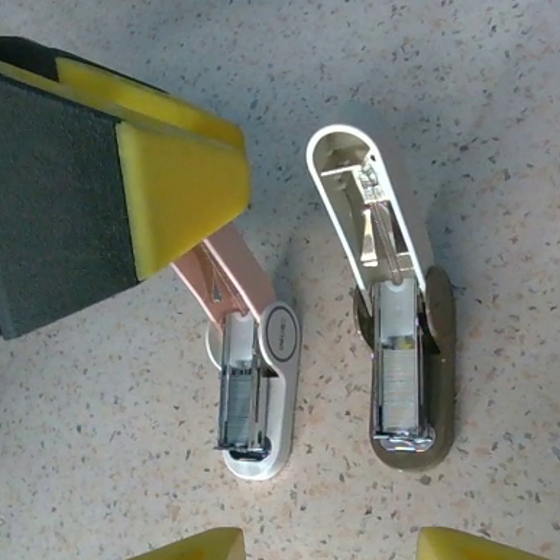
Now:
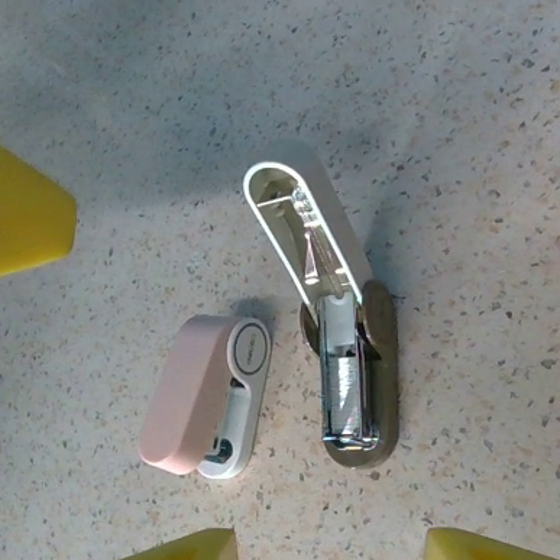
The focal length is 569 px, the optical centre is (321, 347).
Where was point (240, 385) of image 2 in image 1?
[275, 374]
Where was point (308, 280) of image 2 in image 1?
[366, 262]
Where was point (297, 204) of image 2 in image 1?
[360, 178]
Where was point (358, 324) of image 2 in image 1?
[418, 314]
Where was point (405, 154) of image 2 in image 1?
[470, 133]
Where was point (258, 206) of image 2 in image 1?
[320, 175]
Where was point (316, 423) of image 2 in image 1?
[360, 419]
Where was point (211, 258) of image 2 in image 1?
[249, 237]
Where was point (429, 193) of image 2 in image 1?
[496, 176]
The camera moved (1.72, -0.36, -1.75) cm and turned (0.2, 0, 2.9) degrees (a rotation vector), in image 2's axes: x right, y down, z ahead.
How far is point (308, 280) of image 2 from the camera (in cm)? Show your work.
Match in image 1: (366, 262)
Lens distortion: small
Corrected for the turn = (366, 262) rotated by (-0.2, 0, -2.9) degrees = (362, 262)
Parallax in x = 362 - 308 = 54 px
Pixels from centre = 362 - 321 = 41 px
Depth = (focal length · move right - pixels from centre · move ahead) / parallax = (569 · 1.72 - 41 · (-1.75)) / 54 = (978.68 - (-71.75)) / 54 = 1050.43 / 54 = 19.5 cm
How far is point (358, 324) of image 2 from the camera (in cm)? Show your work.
Match in image 1: (418, 314)
Lens distortion: small
Corrected for the turn = (418, 314) rotated by (-0.2, 0, -2.9) degrees = (416, 311)
Parallax in x = 416 - 358 = 58 px
Pixels from centre = 416 - 321 = 95 px
Depth = (focal length · move right - pixels from centre · move ahead) / parallax = (569 · 1.72 - 95 · (-1.75)) / 58 = (978.68 - (-166.25)) / 58 = 1144.93 / 58 = 19.7 cm
